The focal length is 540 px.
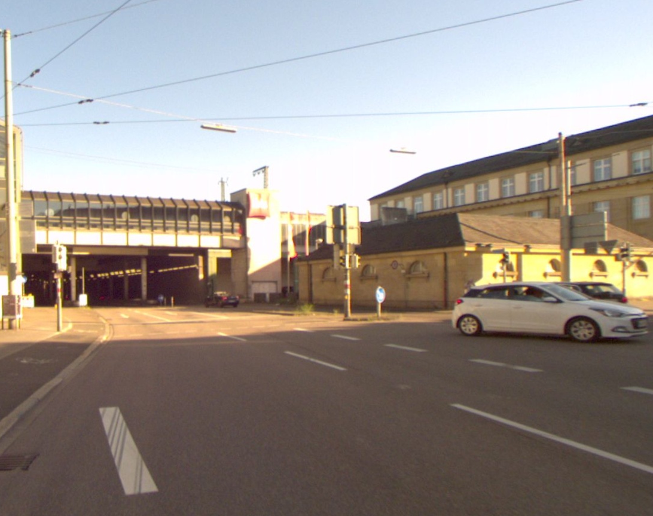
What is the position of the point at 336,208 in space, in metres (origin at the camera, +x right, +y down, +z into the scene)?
(-0.01, -2.20, 25.82)

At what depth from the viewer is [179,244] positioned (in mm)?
49447

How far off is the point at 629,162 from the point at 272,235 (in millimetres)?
30147

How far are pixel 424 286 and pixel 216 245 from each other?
22.4 metres

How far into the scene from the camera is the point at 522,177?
63384mm

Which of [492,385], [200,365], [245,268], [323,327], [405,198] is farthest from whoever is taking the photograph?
[405,198]

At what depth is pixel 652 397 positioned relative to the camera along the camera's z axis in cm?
876

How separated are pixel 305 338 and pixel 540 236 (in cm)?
2683

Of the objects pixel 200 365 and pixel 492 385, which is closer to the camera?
pixel 492 385

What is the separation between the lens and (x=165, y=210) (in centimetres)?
5117

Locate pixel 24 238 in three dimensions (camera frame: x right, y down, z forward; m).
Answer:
(-10.93, -0.78, 17.62)

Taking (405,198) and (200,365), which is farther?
(405,198)

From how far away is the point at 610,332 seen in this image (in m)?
14.3

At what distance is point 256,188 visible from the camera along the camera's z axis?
54.8 meters

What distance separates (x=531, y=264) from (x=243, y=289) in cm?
2622

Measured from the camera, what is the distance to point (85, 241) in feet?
143

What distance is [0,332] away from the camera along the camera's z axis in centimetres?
1672

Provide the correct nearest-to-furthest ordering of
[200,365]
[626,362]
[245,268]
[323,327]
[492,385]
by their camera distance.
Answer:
[492,385], [200,365], [626,362], [323,327], [245,268]

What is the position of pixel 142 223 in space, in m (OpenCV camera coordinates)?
(-16.82, -3.25, 47.10)

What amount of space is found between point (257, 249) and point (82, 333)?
36235 millimetres

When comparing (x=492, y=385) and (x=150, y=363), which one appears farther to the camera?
(x=150, y=363)

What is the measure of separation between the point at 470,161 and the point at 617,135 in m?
17.1

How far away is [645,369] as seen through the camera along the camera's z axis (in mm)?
11170
